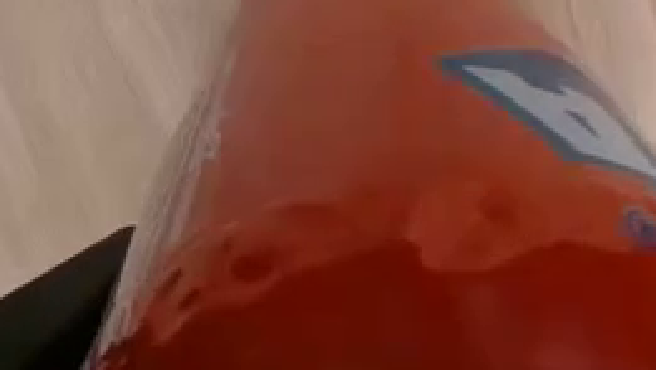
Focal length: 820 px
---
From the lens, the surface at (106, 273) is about 0.091 m away.
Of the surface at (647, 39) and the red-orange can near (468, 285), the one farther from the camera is the surface at (647, 39).
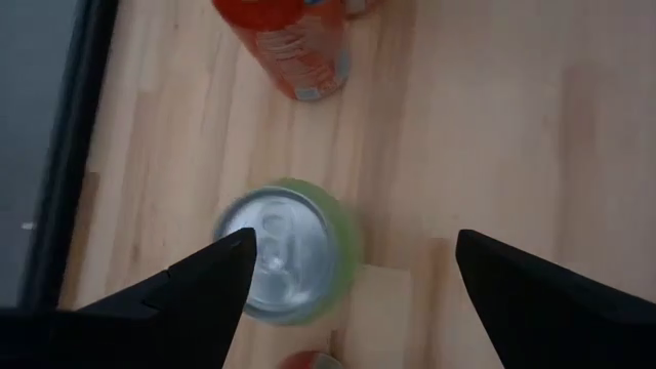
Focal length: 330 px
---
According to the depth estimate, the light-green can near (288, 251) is 0.130 m from the camera.
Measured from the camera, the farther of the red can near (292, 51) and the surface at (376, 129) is the surface at (376, 129).
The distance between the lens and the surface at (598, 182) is 0.225 m.
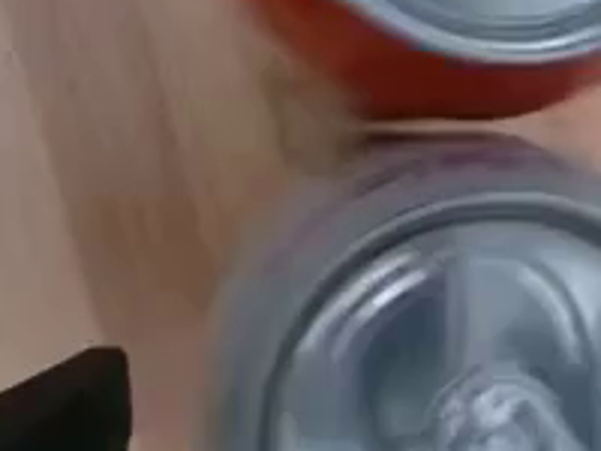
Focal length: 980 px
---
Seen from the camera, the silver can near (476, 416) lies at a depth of 0.101 m.
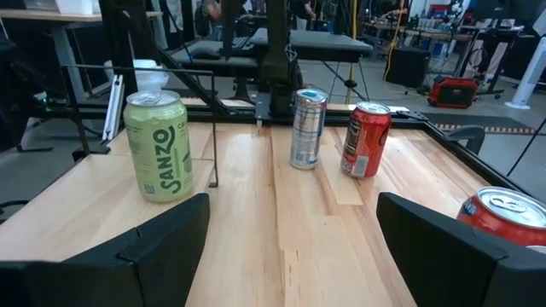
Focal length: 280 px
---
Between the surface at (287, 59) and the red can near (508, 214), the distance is 0.478 m.
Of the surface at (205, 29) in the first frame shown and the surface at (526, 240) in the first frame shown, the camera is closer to the surface at (526, 240) in the first frame shown.
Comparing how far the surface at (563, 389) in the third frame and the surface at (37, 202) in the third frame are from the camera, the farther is the surface at (37, 202) in the third frame.
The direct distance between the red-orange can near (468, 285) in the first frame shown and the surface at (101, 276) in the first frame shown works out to 0.048 m.
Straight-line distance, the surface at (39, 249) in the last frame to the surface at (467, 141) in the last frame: 0.766 m.
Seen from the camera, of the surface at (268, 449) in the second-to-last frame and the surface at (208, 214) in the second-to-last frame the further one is the surface at (208, 214) in the second-to-last frame.
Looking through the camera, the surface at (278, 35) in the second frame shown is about 0.172 m away.
